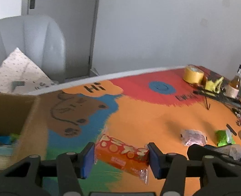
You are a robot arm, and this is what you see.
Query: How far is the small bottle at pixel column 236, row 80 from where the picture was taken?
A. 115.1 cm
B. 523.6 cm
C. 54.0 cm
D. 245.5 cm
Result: C.
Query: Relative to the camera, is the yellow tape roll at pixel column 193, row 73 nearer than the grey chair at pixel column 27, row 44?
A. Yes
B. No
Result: A.
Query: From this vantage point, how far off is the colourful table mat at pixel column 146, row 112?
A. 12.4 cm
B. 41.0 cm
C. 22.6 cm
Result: B.
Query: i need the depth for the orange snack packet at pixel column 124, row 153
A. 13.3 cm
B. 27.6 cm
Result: A.
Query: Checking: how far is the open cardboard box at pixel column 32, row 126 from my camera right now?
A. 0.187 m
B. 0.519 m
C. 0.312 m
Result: A.
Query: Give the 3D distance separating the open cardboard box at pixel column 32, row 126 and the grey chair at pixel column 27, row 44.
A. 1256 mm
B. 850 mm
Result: B.
